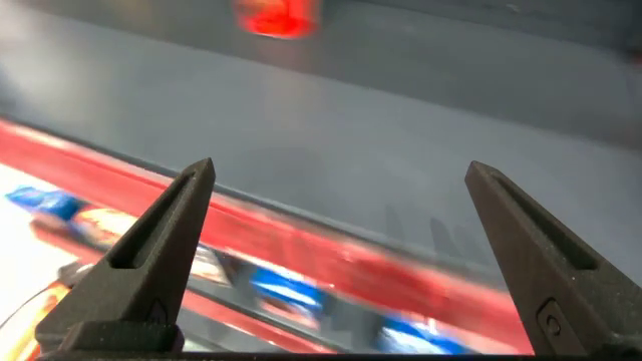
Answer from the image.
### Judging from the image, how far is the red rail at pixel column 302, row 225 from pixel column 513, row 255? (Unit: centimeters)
11.7 cm

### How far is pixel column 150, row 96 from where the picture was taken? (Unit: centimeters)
24.9 cm

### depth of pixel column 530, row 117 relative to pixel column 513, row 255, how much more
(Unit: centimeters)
16.2 cm

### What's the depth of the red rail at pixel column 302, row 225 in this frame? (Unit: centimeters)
19.1 cm

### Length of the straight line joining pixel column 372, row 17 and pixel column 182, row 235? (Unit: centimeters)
30.4 cm

